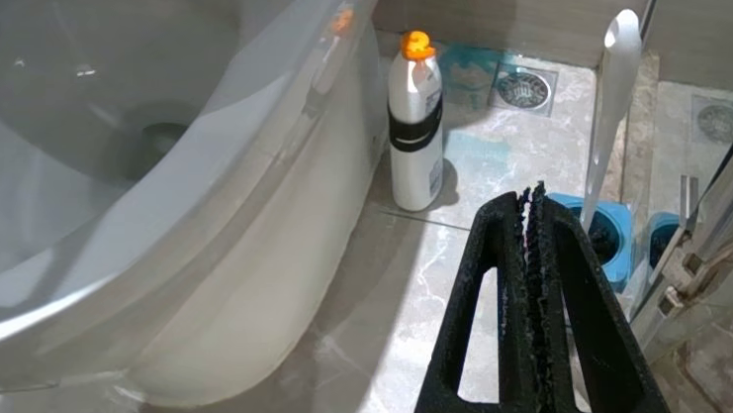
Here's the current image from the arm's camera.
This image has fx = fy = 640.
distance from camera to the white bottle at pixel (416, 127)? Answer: 68.8 cm.
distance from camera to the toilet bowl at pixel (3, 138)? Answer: 55.5 cm.
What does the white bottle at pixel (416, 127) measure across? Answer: 5.8 cm.
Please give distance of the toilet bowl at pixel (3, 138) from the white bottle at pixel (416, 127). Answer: 37.8 cm.
